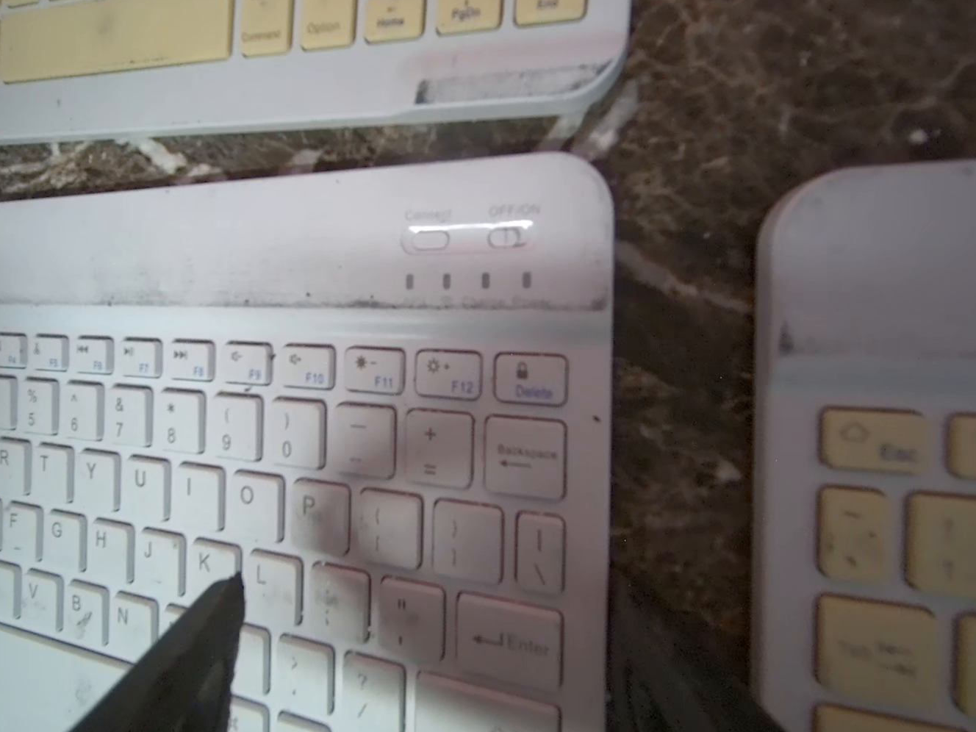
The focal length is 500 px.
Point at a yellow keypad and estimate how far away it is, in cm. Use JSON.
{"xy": [880, 650], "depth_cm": 8.0}
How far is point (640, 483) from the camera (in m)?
0.096
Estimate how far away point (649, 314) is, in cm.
9.5
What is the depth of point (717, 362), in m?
0.092
